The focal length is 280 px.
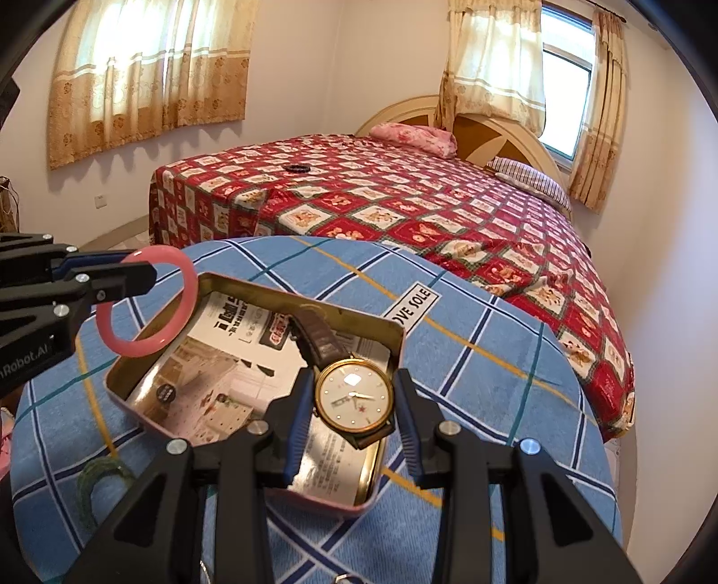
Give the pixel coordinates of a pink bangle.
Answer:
(148, 306)

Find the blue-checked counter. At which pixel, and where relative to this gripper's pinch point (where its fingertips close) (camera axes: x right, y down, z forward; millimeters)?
[494,360], offset (147, 19, 123)

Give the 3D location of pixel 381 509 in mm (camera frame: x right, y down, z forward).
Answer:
(21, 135, 147)

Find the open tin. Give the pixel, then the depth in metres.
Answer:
[386, 328], 0.229 metres

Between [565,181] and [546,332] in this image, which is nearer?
[546,332]

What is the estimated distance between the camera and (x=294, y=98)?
193.9 centimetres

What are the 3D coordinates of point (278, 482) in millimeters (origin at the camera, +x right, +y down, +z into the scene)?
(-21, 50, 65)

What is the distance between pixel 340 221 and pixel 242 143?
2.01 meters

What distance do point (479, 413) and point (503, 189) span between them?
142.2 cm

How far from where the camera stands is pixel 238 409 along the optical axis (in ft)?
0.62

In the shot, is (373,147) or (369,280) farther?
(373,147)

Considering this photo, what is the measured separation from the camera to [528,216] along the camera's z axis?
864mm

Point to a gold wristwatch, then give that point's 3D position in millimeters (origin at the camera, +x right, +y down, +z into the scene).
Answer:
[353,395], at (1, 37, 111)

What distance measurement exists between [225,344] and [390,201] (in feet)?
1.59

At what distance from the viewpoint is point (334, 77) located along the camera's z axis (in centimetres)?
200.5

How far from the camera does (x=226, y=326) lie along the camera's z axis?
0.25 meters

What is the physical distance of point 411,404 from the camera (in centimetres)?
9.2

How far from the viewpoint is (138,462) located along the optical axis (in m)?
0.13

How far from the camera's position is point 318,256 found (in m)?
0.35

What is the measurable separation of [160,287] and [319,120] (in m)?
2.80
